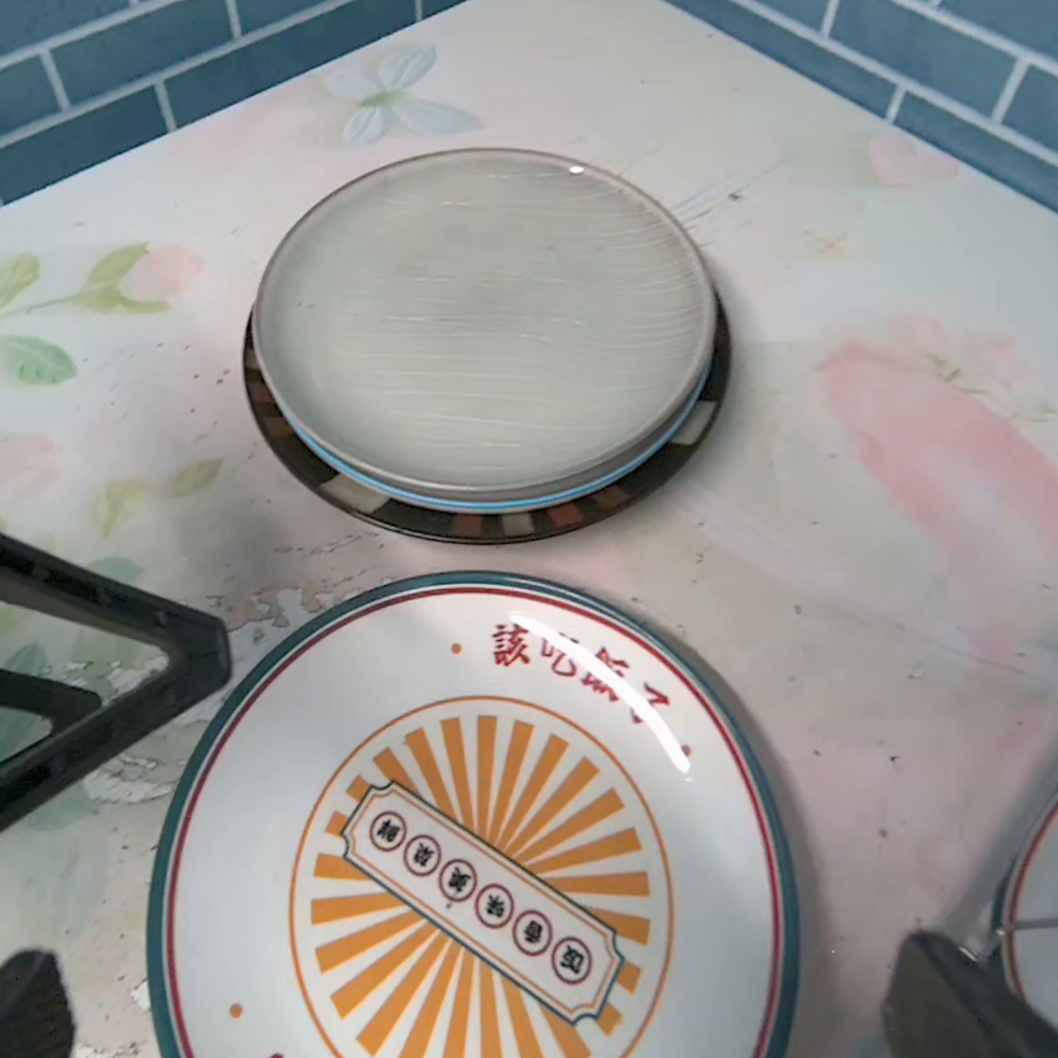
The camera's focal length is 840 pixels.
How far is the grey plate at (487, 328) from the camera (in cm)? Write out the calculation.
True size: about 20.3 cm
Edge pixels: (262, 285), (706, 366)
Size in the image = sqrt((706 - 262)^2 + (366 - 285)^2) = 451 px
Distance = focal length * true size / size in the image = 840 * 20.3 / 451 = 37.8 cm
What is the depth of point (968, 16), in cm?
48.7
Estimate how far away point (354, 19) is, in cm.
63.6
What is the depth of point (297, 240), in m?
0.41
